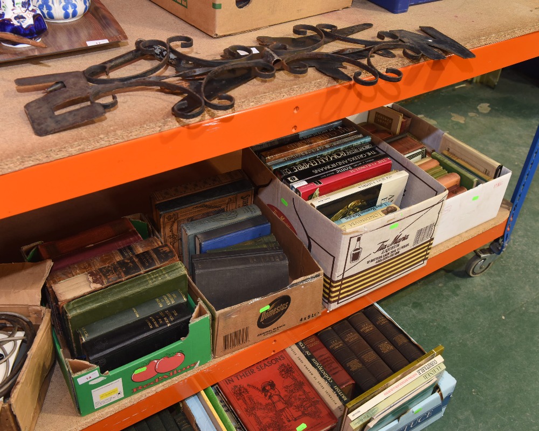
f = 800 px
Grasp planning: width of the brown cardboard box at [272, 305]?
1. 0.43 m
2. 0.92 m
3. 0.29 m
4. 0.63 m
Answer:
3
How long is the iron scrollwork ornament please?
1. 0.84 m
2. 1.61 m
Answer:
1
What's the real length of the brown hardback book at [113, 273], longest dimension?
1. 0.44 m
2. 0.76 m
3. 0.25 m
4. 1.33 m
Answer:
3
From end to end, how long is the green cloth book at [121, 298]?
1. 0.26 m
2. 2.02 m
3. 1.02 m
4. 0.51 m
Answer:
1
